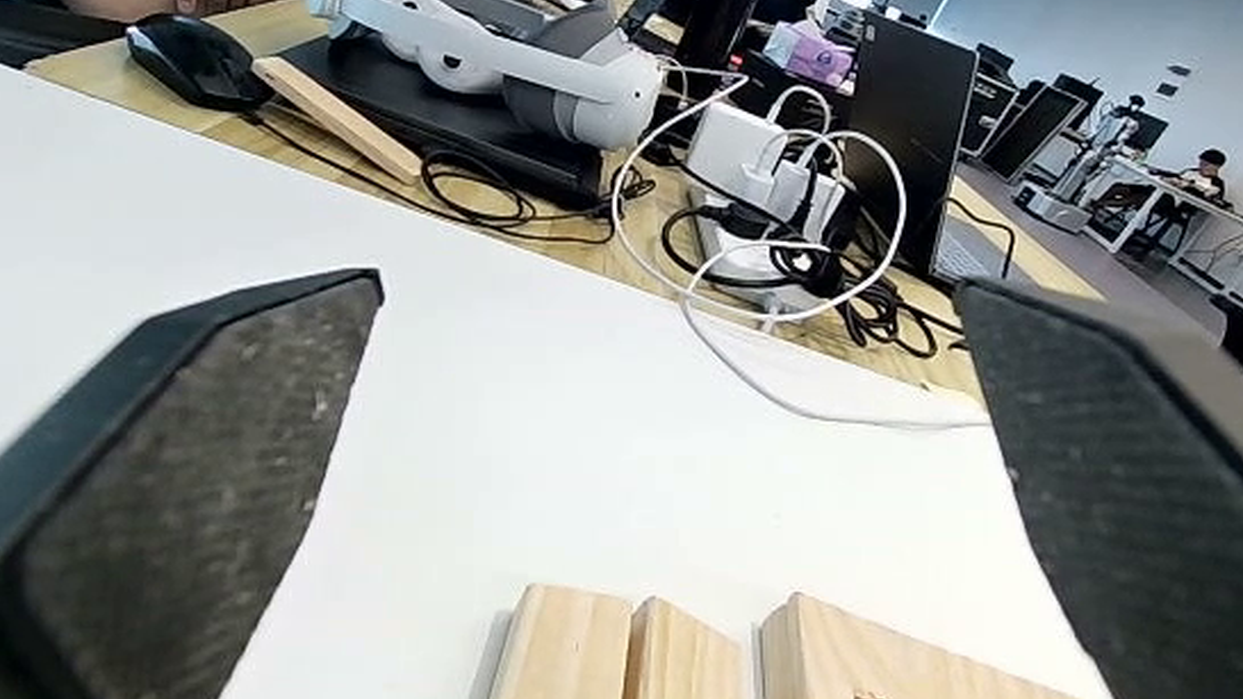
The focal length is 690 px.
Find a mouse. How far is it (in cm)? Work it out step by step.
Location: (185, 51)
Edges: (143, 19), (258, 106)
Size in pixels = √((258 − 143)² + (106 − 19)²) = 144 px
Actual size ≈ 10.3 cm
Distance from the camera = focal length × actual size ÷ size in pixels = 690 × 10.3 ÷ 144 = 49.4 cm
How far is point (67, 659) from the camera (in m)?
0.047
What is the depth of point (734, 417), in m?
0.396
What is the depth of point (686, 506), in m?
0.319
